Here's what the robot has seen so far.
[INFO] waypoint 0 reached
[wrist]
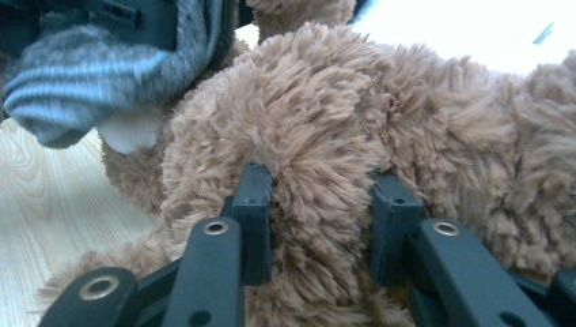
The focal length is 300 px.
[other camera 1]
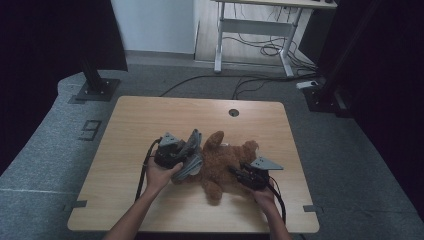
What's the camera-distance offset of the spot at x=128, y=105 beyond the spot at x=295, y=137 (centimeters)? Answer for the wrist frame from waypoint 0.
The spot at x=128, y=105 sits 7.4 cm further back.
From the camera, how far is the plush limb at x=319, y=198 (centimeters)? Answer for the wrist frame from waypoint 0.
The depth is 8.1 cm.
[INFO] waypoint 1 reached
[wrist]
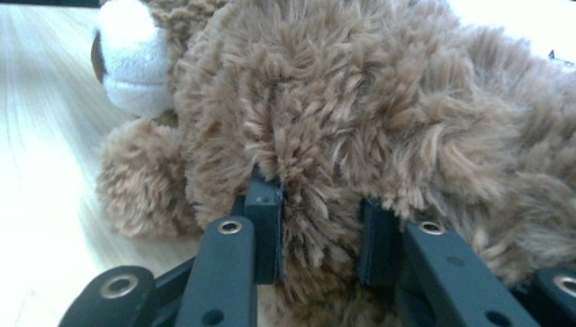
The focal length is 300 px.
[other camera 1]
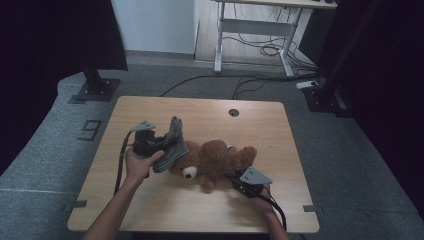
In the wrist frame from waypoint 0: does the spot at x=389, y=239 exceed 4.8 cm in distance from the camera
yes
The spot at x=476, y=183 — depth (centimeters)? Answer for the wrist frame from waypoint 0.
The camera is 7.9 cm from the spot at x=476, y=183.
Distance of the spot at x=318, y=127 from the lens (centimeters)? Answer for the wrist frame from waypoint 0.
Somewhere near 8.5 cm.
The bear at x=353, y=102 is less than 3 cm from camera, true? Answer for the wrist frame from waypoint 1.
no
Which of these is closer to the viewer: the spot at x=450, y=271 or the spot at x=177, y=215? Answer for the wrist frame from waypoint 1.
The nearer one is the spot at x=450, y=271.
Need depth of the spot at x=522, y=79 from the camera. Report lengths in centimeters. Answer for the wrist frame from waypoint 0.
Its depth is about 8.2 cm.
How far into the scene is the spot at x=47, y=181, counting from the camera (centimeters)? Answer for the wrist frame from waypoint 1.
It's 16.5 cm away.
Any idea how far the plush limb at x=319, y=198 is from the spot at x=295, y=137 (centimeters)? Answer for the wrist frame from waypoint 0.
Straight line: 1.8 cm.
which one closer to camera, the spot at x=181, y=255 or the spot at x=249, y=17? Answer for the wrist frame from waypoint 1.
It looks like the spot at x=249, y=17 is nearer.
